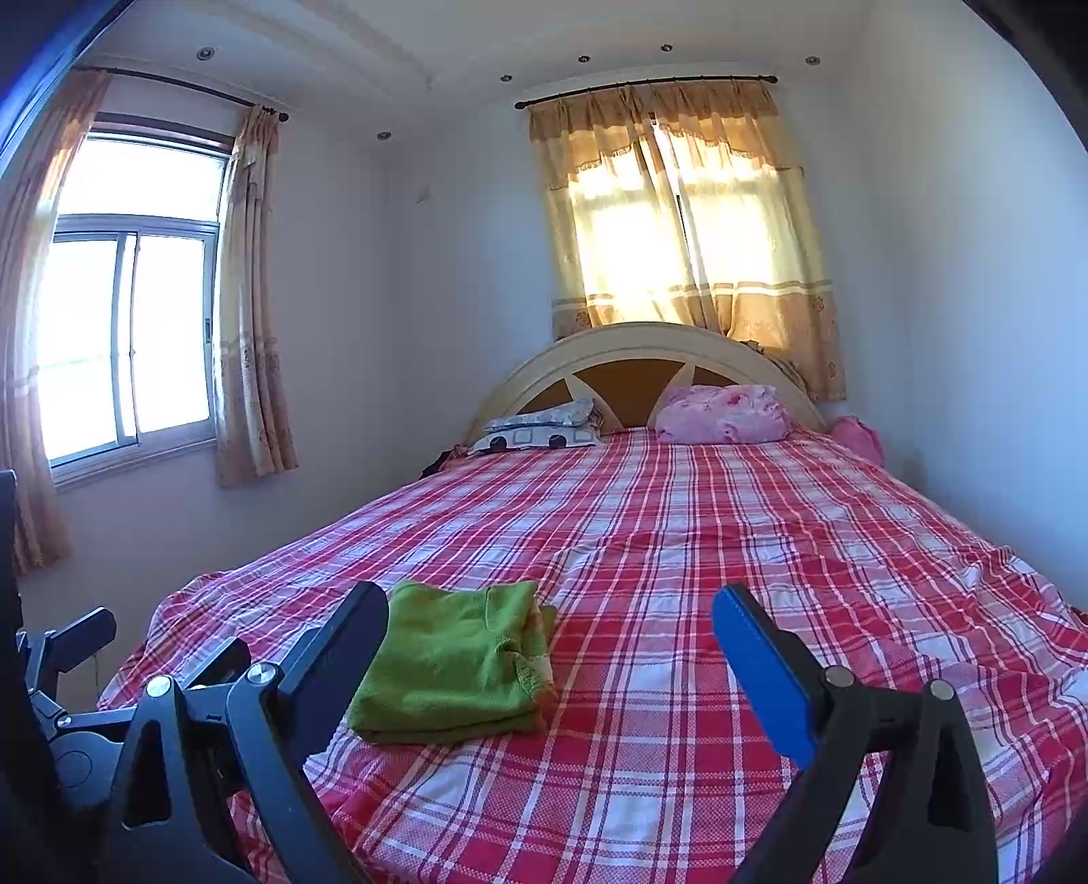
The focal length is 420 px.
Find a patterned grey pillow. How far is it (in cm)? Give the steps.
Position in the image: (576, 413)
Edges: (498, 431), (594, 409)
Size in pixels = √((594 - 498)² + (431 - 409)²) = 98 px
Real size ≈ 46.3 cm
Distance from the camera = focal length · real size / size in pixels = 420 · 46.3 / 98 = 198.4 cm
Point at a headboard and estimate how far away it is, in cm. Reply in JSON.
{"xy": [629, 363], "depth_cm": 200.8}
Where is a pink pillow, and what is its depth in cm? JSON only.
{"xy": [697, 415], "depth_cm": 160.7}
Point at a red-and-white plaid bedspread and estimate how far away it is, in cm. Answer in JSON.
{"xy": [655, 778], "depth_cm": 25.9}
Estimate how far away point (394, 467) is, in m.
2.44
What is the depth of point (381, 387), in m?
2.35
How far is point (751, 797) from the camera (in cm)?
21.5
